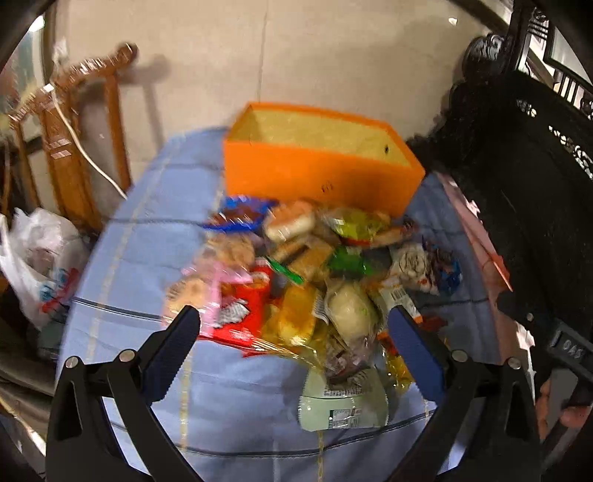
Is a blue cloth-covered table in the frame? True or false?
true

